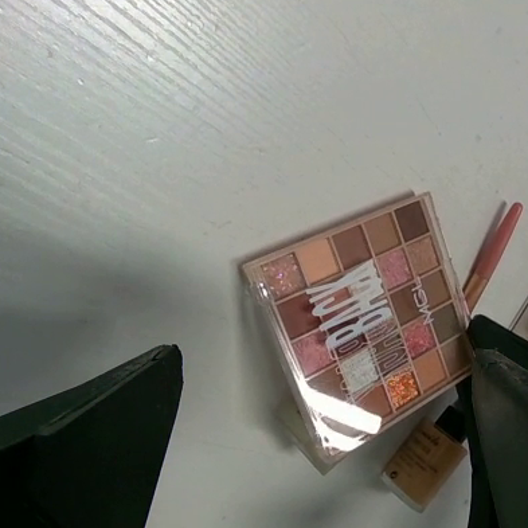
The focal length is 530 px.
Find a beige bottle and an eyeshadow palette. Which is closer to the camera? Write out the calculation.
Beige bottle: at (423, 462), depth ≈ 34.7 cm
Eyeshadow palette: at (360, 300), depth ≈ 26.0 cm
Comparison: 26.0 < 34.7
Answer: eyeshadow palette
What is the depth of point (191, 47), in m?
0.189
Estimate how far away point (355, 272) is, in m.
0.258
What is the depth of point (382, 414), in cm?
27.0
